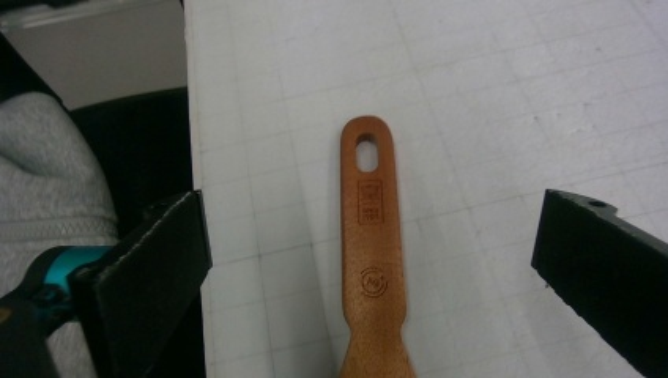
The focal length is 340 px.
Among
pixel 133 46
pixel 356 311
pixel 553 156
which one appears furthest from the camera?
pixel 133 46

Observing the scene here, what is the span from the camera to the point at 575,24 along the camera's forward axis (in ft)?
0.596

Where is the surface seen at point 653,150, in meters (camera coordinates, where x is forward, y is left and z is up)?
(0.152, -0.143, 0.017)

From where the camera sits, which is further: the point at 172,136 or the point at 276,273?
the point at 172,136

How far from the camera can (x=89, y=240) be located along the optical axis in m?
0.204

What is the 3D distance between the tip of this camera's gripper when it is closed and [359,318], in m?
0.045

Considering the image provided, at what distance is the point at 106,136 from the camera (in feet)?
0.864

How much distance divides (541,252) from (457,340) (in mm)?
60

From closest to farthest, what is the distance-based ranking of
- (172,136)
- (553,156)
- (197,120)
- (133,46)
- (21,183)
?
(553,156), (197,120), (21,183), (172,136), (133,46)

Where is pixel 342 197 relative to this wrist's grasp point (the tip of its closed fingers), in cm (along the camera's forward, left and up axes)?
(3.7, 0.5, 0.3)

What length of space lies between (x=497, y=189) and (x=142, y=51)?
115.4 centimetres

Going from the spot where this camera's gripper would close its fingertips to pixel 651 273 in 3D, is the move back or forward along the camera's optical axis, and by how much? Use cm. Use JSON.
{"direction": "back", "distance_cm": 5.3}

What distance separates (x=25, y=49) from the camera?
41.14 inches

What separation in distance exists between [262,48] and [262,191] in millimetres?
87

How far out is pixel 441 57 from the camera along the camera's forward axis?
18.0 centimetres

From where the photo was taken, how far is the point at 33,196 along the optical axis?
0.200 m

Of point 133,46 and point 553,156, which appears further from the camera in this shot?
point 133,46

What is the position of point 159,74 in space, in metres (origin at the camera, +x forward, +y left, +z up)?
(0.977, 0.499, 0.326)

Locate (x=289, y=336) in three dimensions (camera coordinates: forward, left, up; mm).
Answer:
(137, 18, -59)

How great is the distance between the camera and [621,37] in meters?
0.176

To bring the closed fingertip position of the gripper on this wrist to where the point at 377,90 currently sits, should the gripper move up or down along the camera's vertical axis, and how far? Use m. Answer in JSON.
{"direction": "up", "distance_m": 0.057}

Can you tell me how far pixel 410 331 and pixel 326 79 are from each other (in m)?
0.127

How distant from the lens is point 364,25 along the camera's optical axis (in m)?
0.193

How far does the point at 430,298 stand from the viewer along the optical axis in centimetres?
13.7

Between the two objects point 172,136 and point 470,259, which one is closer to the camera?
point 470,259

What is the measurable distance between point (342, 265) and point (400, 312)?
28 mm

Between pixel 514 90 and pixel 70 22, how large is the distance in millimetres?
1383
